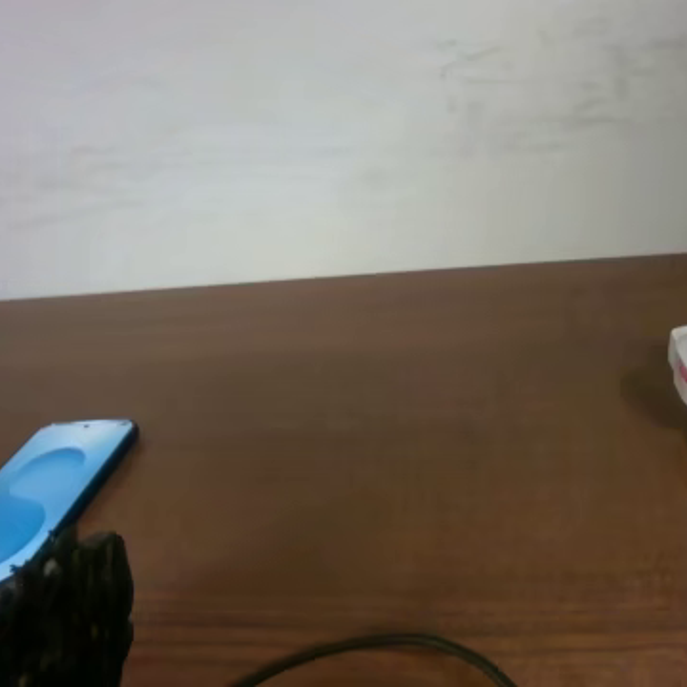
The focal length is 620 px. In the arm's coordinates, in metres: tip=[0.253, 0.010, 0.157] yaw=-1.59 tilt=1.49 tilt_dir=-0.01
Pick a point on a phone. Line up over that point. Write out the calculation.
Phone: at (31, 499)
Spot straight below the gripper: below the picture
Offset right in the picture ≈ -0.256 m
Offset up in the picture ≈ 0.205 m
Picture right, in the arm's axes = (cos(yaw), sin(yaw)) = (cos(-1.59), sin(-1.59)) = (-0.019, -1.000)
Picture up, in the arm's axes = (-sin(yaw), cos(yaw)) = (1.000, -0.019)
Move = offset right * picture right + offset up * picture up = -0.256 * (-0.019, -1.000) + 0.205 * (1.000, -0.019) = (0.210, 0.252) m
Goal = tip + move = (0.253, 0.010) + (0.210, 0.252) = (0.463, 0.262) m
Length of the move = sqrt(0.210^2 + 0.252^2) = 0.328 m
Lined up already (within 0.02 m)? 0.328 >= 0.02, so no
